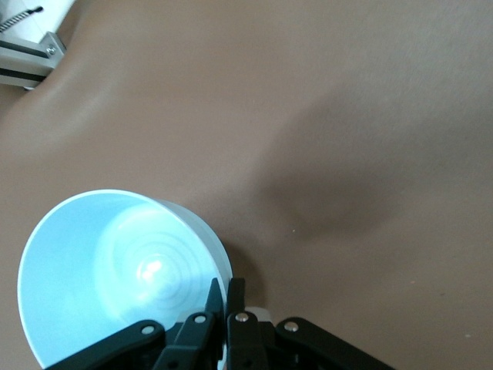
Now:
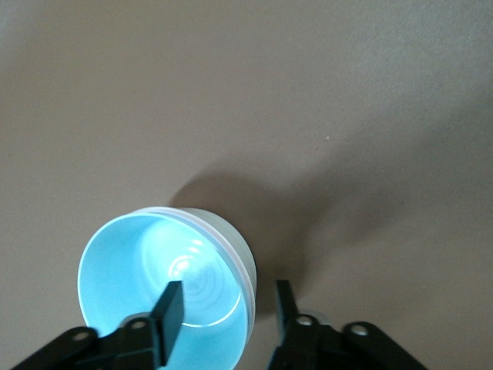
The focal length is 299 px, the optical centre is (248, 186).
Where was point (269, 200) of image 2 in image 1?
[254, 260]
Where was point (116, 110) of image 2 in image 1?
[154, 182]
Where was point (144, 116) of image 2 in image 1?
[173, 190]
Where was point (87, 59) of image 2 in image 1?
[136, 144]
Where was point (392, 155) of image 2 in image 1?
[336, 246]
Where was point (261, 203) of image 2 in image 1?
[248, 261]
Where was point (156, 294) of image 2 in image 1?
[171, 313]
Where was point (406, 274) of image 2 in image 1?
[338, 322]
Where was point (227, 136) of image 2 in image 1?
[229, 213]
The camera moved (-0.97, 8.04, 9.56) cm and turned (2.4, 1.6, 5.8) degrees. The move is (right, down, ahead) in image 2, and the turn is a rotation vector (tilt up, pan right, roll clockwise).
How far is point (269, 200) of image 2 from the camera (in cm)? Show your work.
In image 1: (254, 260)
Lens distortion: small
Corrected for the turn = (254, 260) rotated by (-2.4, -1.6, -5.8) degrees = (254, 273)
Shift in y = 273 - 200 = 73 px
Pixels from centre = 273 - 186 = 87 px
Depth = (focal length * move down - pixels from centre * move ahead) / shift = (299 * 8.04 - 87 * 9.56) / 73 = (2403.96 - 831.72) / 73 = 1572.24 / 73 = 21.5 cm
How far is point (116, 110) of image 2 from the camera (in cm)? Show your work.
In image 1: (154, 182)
Lens distortion: small
Corrected for the turn = (154, 182) rotated by (-2.4, -1.6, -5.8) degrees = (145, 205)
Shift in y = 205 - 110 = 95 px
Pixels from centre = 205 - 186 = 19 px
Depth = (focal length * move down - pixels from centre * move ahead) / shift = (299 * 8.04 - 19 * 9.56) / 95 = (2403.96 - 181.64) / 95 = 2222.32 / 95 = 23.4 cm
